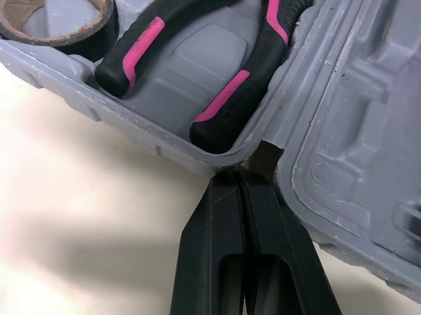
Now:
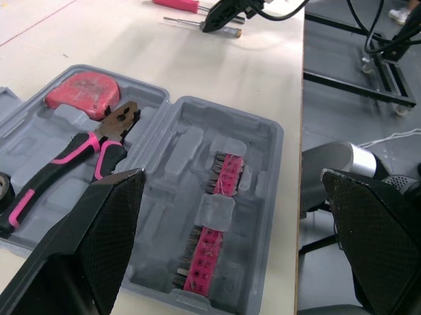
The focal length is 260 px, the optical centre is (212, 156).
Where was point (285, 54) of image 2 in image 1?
out of view
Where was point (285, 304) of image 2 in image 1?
out of view
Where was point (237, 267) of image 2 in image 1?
out of view
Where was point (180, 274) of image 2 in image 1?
out of view
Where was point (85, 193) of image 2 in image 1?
on the gripper
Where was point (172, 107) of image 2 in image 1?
out of view
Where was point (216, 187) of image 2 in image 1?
out of view
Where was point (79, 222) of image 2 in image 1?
on the gripper
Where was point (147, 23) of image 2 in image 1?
out of view
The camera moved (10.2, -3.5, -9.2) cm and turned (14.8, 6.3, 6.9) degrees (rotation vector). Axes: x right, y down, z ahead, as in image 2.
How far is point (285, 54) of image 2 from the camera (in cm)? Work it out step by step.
Same point in image 1: out of view, so can't triangulate
Depth ≈ 42.7 cm
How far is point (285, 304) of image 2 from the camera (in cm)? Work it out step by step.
Same point in image 1: out of view, so can't triangulate
Depth ≈ 18.7 cm
